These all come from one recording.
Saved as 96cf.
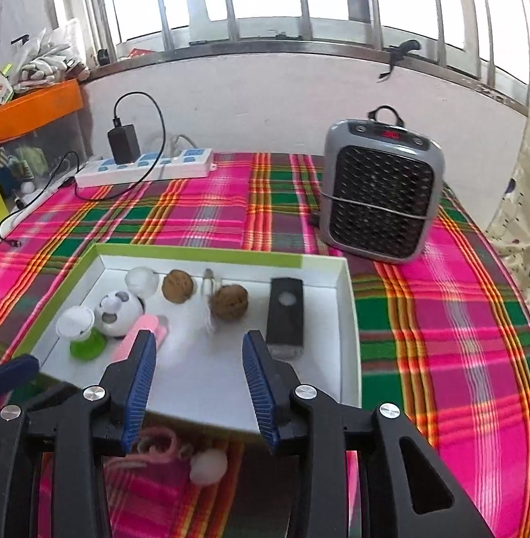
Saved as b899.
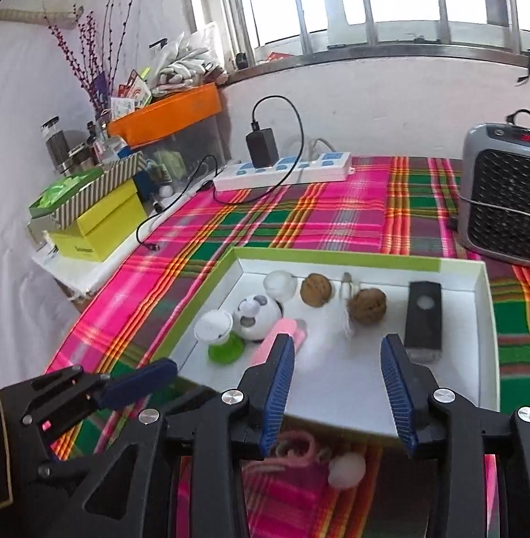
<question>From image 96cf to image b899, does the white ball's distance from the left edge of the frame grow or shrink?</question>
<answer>grow</answer>
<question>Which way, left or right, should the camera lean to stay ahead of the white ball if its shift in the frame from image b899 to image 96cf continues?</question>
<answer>left</answer>
